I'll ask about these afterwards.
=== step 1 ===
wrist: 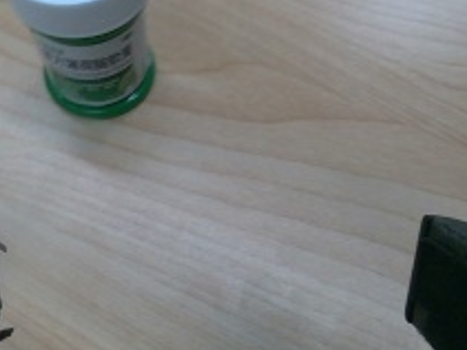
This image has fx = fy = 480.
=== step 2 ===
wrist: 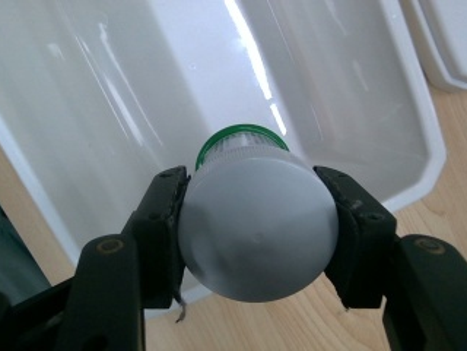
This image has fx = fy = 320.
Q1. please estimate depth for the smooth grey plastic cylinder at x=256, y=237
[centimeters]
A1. Approx. 8.2 cm.

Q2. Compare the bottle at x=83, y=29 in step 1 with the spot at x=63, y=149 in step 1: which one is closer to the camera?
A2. The bottle at x=83, y=29 in step 1.

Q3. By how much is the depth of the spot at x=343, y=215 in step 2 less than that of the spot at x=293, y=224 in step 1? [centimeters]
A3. 7.1 cm.

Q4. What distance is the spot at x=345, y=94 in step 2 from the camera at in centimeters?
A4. Approx. 25.6 cm.

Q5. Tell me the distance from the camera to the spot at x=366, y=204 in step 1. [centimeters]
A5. Approx. 15.7 cm.

